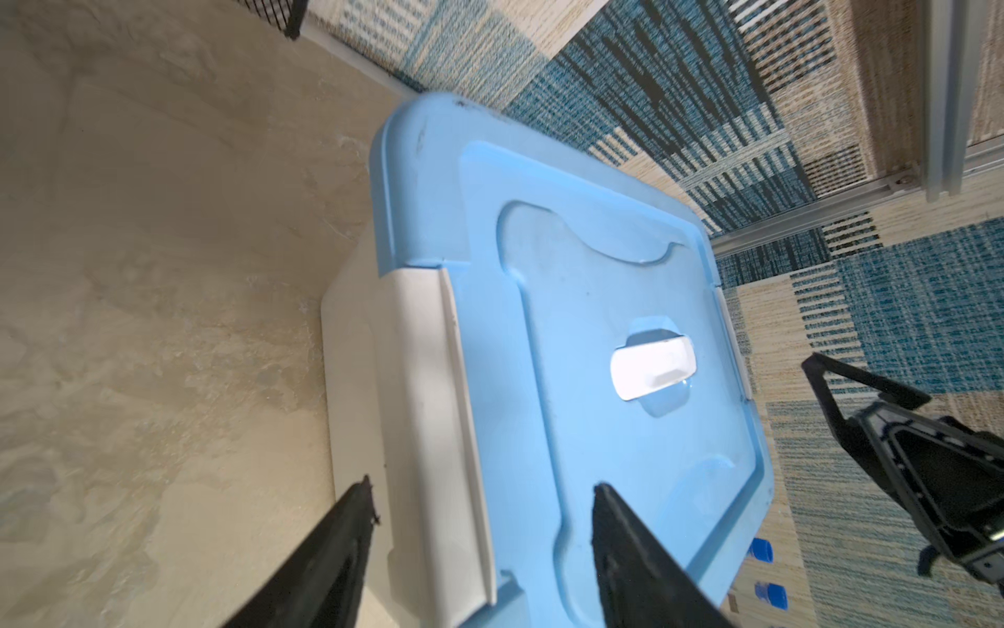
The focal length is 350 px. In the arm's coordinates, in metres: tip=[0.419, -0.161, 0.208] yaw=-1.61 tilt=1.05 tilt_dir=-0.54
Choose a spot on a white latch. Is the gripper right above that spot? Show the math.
White latch: pixel (435, 407)
Where the gripper would land: (456, 503)
Offset right in the picture ~ -0.009 m
Offset up in the picture ~ 0.025 m
Picture right, in the arm's axes = (cos(yaw), sin(yaw)) = (cos(-1.61), sin(-1.61)) = (-0.039, -0.999)
Picture up, in the arm's axes = (-sin(yaw), cos(yaw)) = (0.999, -0.039)
Move = offset right * picture right + offset up * picture up = -0.009 * (-0.039, -0.999) + 0.025 * (0.999, -0.039) = (0.025, 0.008) m
New position = tip + move = (0.419, -0.161) + (0.025, 0.008) = (0.444, -0.153) m
Distance to move = sqrt(0.025**2 + 0.008**2) = 0.026 m
Lined up (within 0.02 m)? 0.026 >= 0.02, so no
